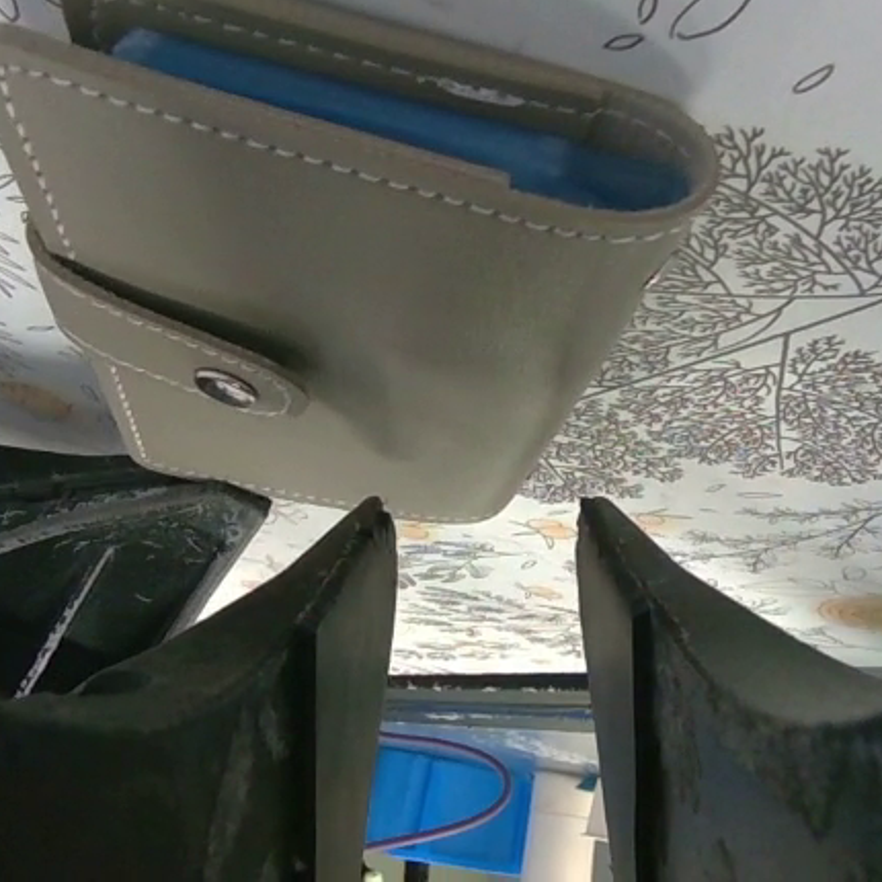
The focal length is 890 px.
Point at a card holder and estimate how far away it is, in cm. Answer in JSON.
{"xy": [345, 312], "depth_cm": 11.5}
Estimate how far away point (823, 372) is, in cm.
14.5
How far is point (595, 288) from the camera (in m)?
0.101
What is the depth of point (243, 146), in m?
0.093
